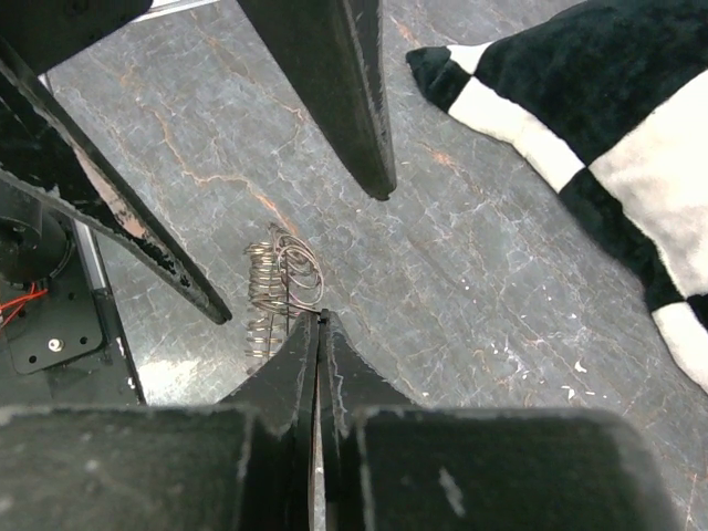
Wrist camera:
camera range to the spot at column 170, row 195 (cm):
43.0
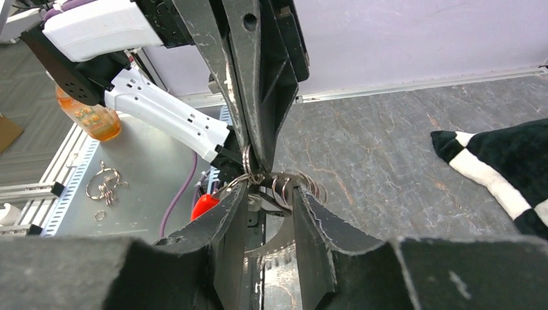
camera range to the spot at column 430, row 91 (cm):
66.4
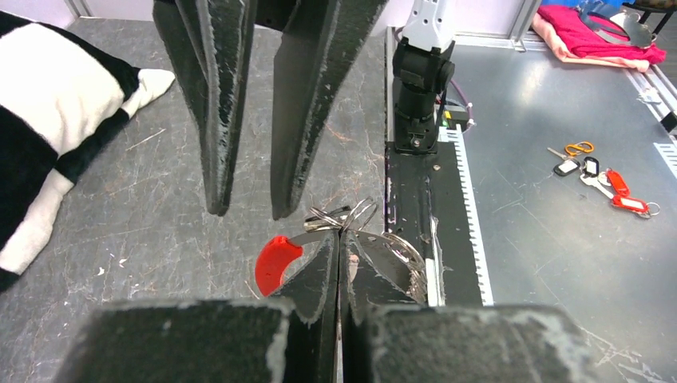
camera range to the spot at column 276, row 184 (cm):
11.3
